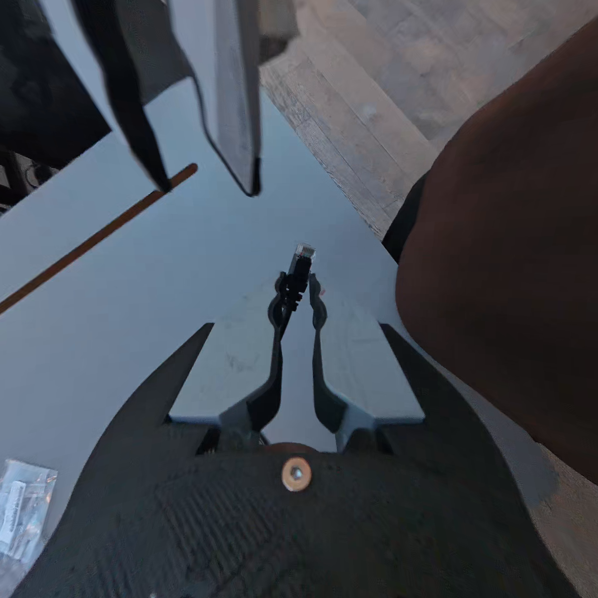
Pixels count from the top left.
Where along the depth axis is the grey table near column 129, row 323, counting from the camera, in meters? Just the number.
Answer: 0.379
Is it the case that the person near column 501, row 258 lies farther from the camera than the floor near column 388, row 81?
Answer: no
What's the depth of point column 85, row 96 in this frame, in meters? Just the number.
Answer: 0.628
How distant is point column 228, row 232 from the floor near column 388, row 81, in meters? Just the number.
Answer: 1.335
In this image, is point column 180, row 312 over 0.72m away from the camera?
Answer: no
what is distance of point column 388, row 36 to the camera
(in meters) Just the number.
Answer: 1.212
